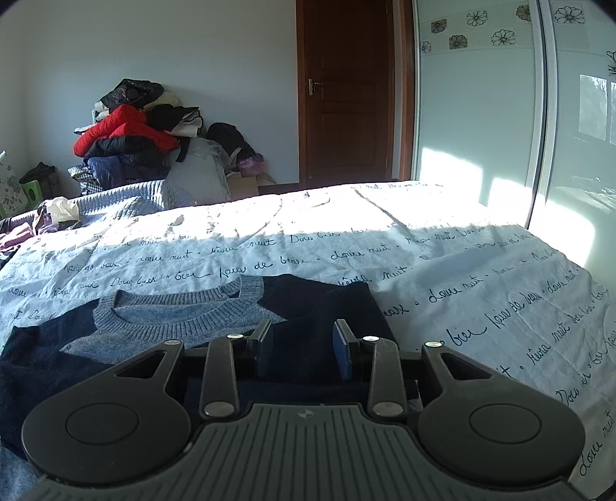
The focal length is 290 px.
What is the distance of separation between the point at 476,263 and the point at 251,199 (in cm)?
45.6

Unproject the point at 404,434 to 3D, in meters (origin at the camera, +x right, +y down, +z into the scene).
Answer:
(0.022, 0.039, 0.052)

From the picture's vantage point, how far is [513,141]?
0.73m

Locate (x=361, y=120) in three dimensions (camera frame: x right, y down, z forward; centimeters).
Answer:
(50.7, -121.9, 230.3)

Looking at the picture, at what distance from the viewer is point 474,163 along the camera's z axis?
960 mm

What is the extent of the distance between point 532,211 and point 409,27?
108.6 cm

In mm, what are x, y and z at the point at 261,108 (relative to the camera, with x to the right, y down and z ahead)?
(-341, -1202, 2076)

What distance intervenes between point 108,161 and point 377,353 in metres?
1.74

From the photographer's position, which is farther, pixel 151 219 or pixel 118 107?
pixel 118 107

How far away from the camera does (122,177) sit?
1.33 metres

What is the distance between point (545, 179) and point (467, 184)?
40.2 centimetres

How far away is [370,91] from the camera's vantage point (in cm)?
218.2

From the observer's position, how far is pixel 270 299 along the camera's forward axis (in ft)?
1.00

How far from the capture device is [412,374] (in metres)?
0.09

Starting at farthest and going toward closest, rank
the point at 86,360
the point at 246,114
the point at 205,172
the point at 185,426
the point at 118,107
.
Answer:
the point at 246,114
the point at 205,172
the point at 118,107
the point at 86,360
the point at 185,426

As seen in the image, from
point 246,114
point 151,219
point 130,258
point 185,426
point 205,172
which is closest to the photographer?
point 185,426

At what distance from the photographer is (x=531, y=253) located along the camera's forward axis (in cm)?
36.8

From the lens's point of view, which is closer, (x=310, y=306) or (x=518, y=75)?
(x=310, y=306)

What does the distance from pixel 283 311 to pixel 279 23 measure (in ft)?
8.00

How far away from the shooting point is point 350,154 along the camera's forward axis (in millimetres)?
2439

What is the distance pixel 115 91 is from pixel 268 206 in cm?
172.8

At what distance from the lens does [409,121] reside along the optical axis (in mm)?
1295

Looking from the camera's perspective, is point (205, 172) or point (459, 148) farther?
point (205, 172)
